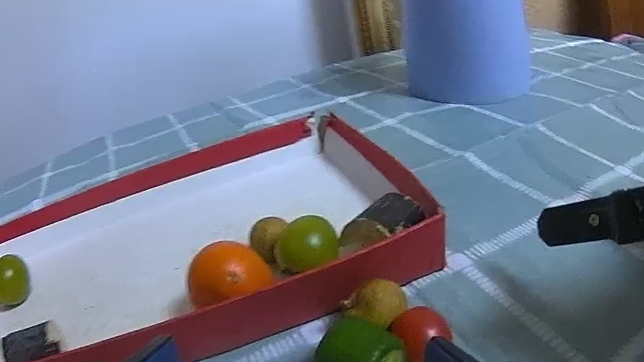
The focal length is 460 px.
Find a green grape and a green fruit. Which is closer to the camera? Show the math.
Green grape: pixel (10, 276), depth: about 26.3 cm
Green fruit: pixel (307, 244), depth: about 23.2 cm
Compare the depths: 23.2 < 26.3
Closer: green fruit
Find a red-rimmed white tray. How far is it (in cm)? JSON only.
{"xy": [106, 256], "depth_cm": 30.7}
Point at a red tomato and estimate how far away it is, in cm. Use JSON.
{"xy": [420, 323], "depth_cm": 17.9}
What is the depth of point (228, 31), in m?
0.984
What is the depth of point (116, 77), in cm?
98.9
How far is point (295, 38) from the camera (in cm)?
101.5
